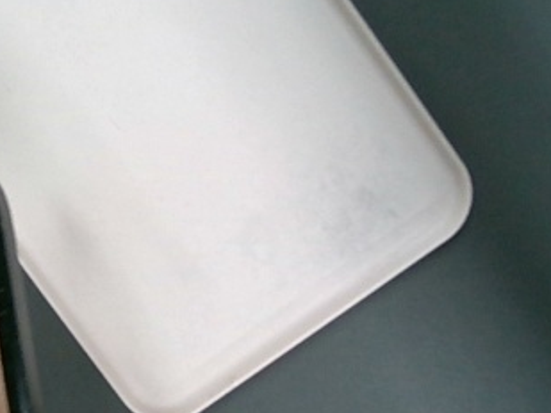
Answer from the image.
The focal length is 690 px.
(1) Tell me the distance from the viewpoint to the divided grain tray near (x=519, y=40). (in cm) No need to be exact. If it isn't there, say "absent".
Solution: absent
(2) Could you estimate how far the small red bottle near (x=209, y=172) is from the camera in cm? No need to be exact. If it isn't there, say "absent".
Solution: absent
